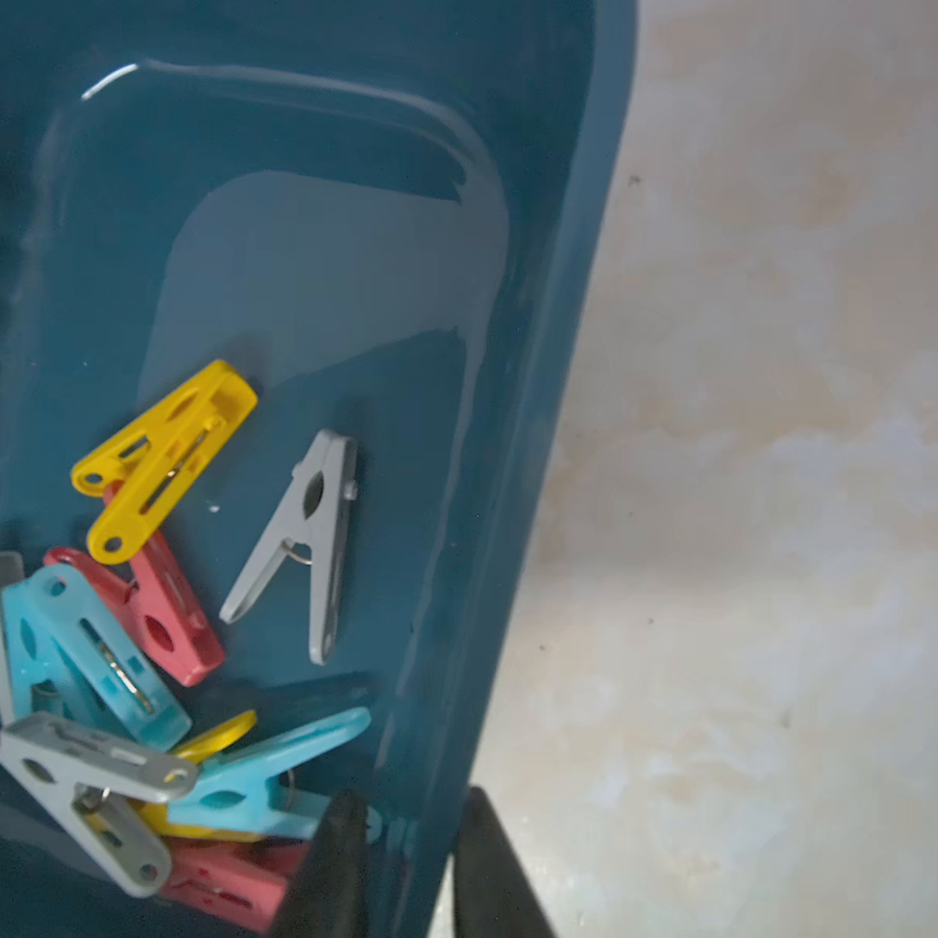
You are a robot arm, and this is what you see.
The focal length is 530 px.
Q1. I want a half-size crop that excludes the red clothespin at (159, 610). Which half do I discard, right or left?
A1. Left.

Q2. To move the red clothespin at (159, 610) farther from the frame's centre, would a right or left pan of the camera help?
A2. Right.

